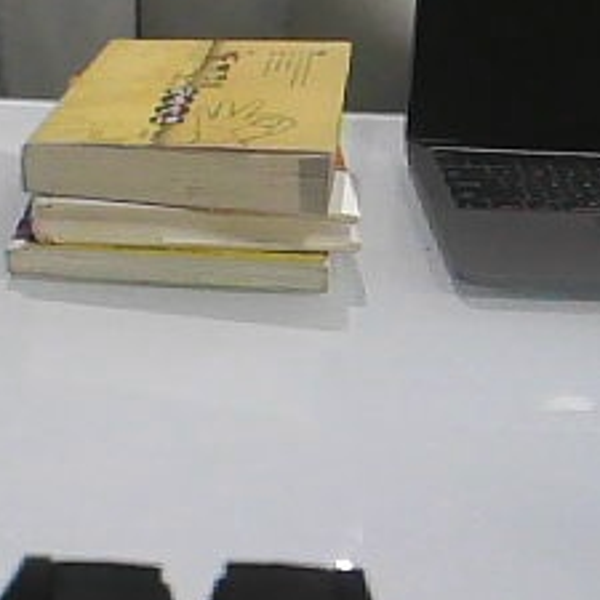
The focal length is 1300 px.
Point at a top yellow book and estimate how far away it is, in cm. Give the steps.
Position in the image: (172, 121)
Endpoints: (54, 111), (339, 128)
Span in pixels = sqrt((339 - 54)^2 + (128 - 111)^2) = 286 px
Physical span: about 14.4 cm
Depth = focal length * physical span / span in pixels = 1300 * 14.4 / 286 = 65.5 cm
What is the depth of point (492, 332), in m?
0.59
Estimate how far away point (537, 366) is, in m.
0.56
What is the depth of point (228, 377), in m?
0.54
